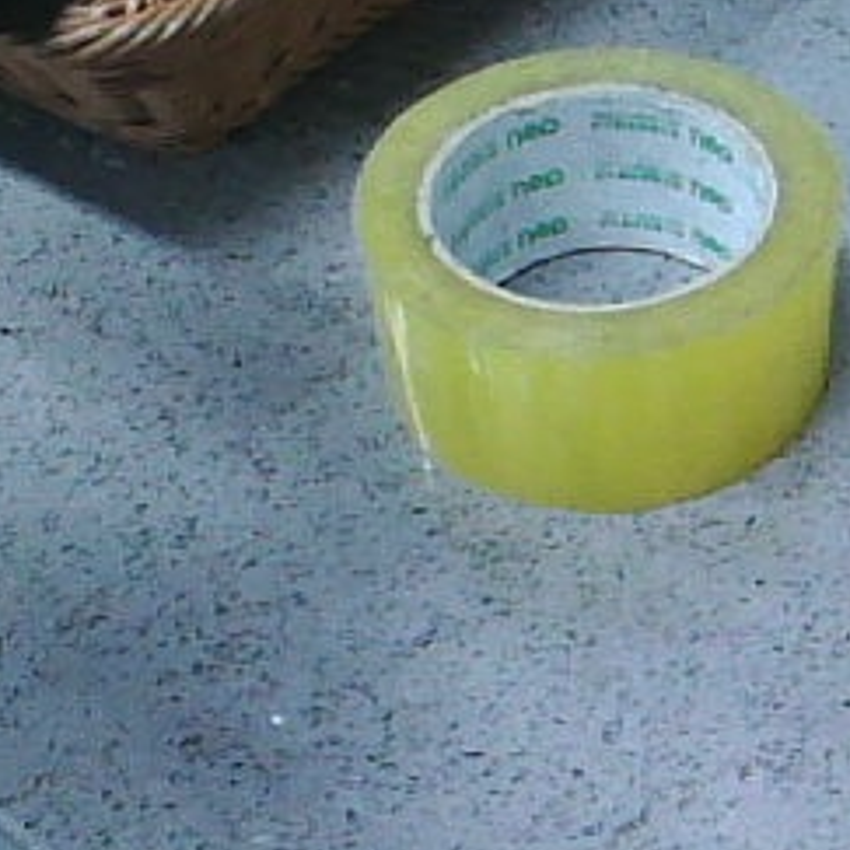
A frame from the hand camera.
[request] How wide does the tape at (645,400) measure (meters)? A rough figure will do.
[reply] 0.10 meters
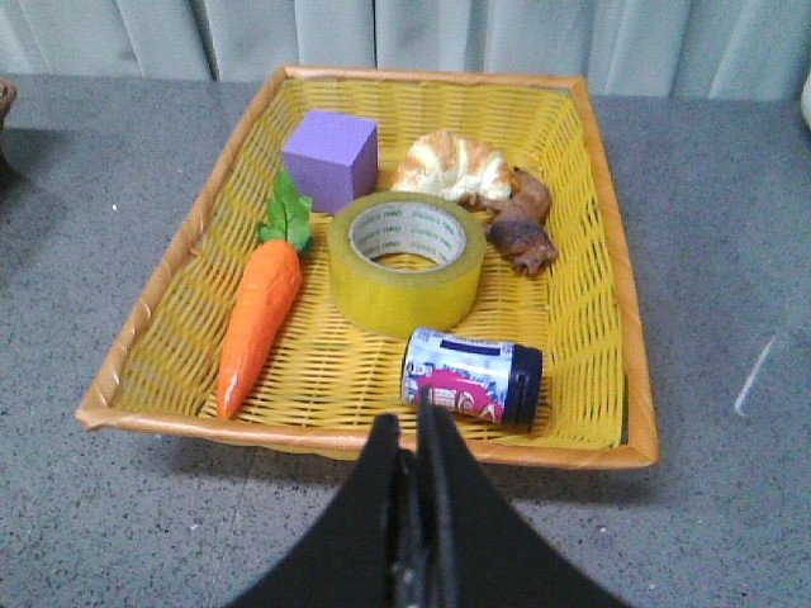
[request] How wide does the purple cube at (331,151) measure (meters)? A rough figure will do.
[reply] 0.08 meters
